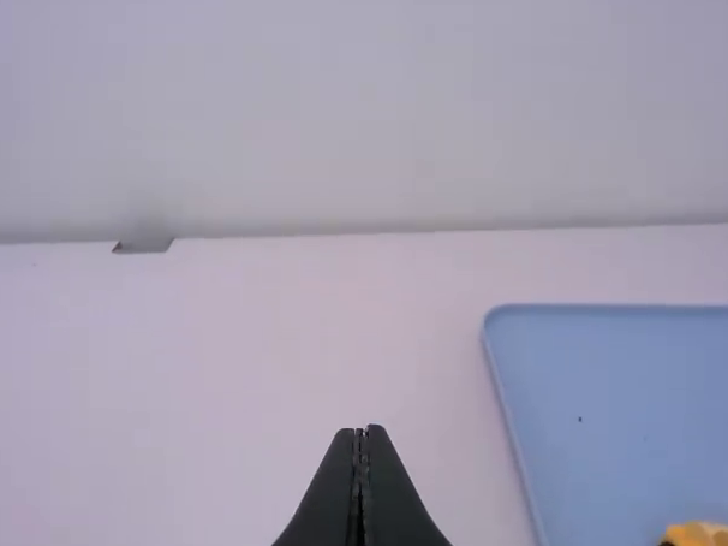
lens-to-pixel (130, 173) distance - 55.4 cm
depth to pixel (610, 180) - 57.6 cm
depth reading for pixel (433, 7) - 47.5 cm
